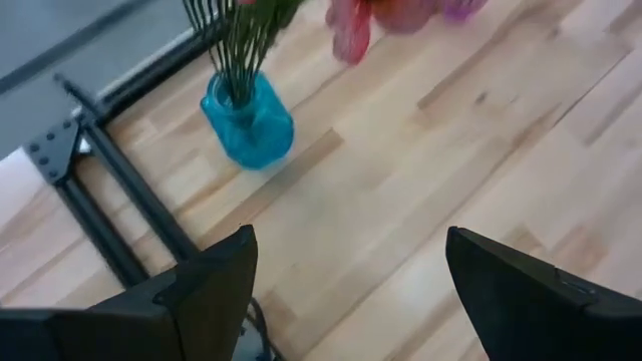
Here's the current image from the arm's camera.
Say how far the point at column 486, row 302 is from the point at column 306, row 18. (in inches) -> 16.5 inches
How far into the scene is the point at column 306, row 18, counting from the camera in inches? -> 16.5 inches
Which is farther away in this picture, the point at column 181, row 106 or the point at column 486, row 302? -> The point at column 181, row 106
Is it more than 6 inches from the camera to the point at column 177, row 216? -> Yep
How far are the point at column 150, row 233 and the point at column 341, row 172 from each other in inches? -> 8.5 inches
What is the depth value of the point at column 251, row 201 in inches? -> 14.2 inches
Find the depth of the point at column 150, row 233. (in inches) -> 13.5 inches
